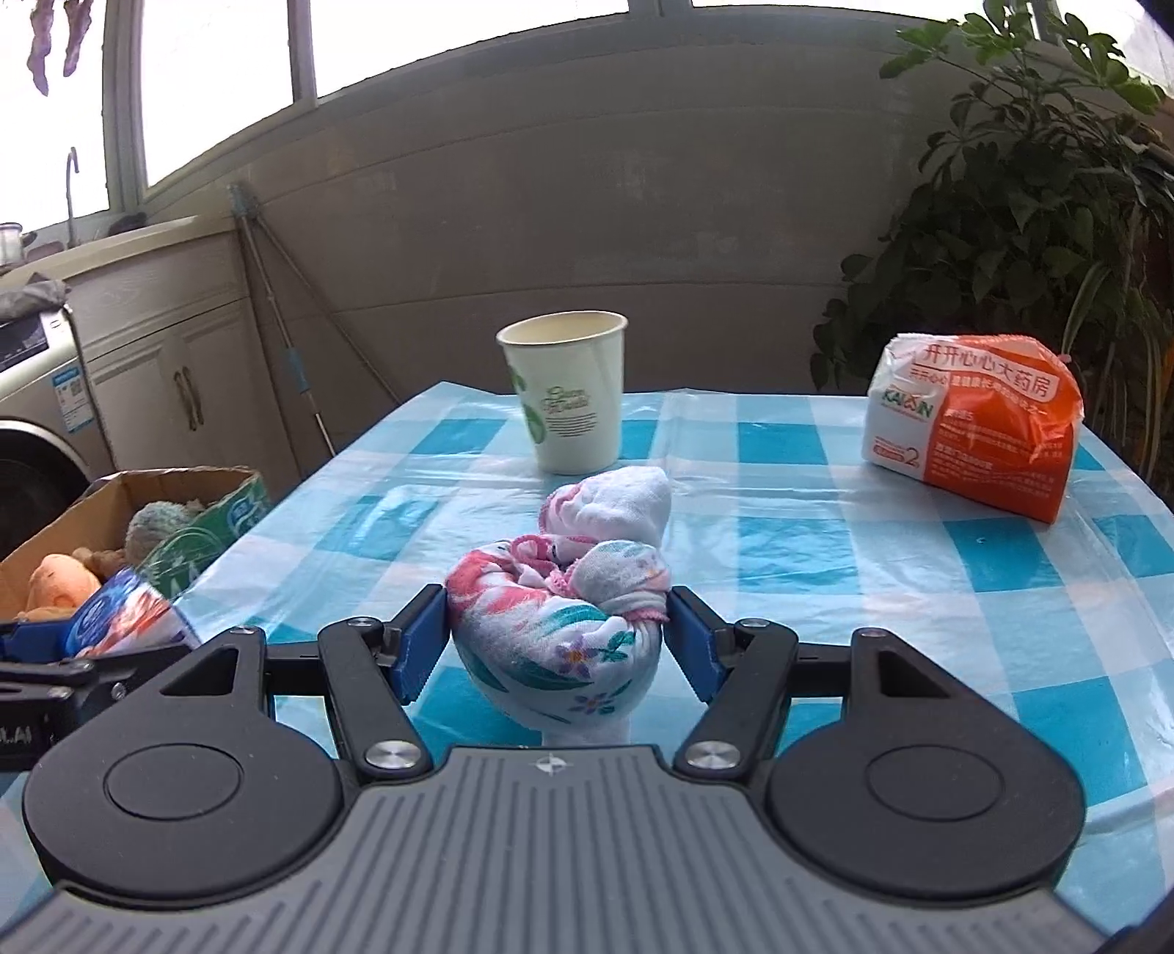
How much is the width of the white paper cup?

Around 57 millimeters.

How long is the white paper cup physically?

Around 98 millimeters.

